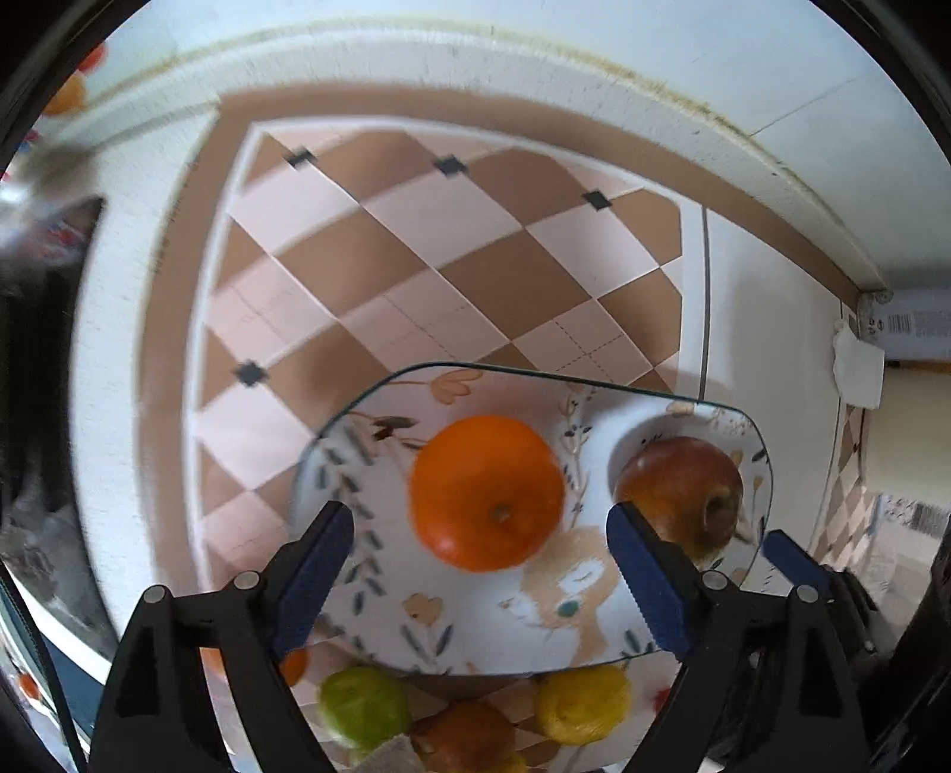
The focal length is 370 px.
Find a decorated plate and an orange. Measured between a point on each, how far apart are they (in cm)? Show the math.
Decorated plate: at (408, 610), depth ≈ 16.4 cm
Orange: at (487, 487), depth ≈ 11.9 cm
Offset in the image plane ≈ 8.8 cm
Depth offset = 16.4 − 11.9 = 4.5 cm
Distance = √(offset in the image plane² + depth offset²) = √(8.8² + 4.5²) = 9.9 cm
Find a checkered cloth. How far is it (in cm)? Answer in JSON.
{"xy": [374, 251], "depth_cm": 15.9}
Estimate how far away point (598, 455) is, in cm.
17.5
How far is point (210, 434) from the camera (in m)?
0.152
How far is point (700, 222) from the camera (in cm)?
18.5
